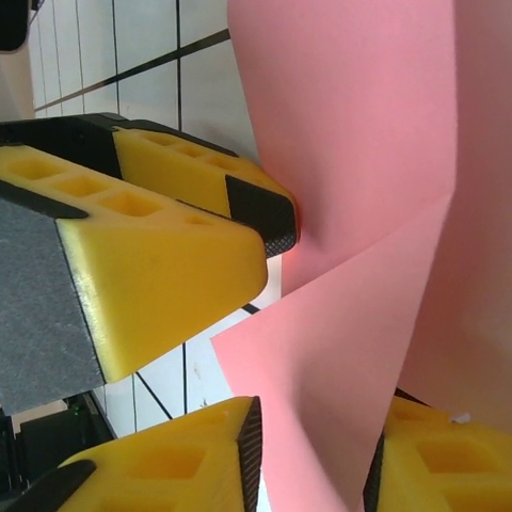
1. Need the vertical delta between the gripper's pointing axis and the paper at [349, 79] in gripper coordinates.
A) up 6.6 cm
B) down 6.6 cm
A)
2. Which direction and how far sideways to align the fingertips with the paper at [349, 79]?
Right 1.0 cm
3. How deep is the paper at [349, 79] relative to the fingertips, in the gripper's pointing direction?
A) 10.6 cm
B) 7.2 cm
C) 4.9 cm
C)
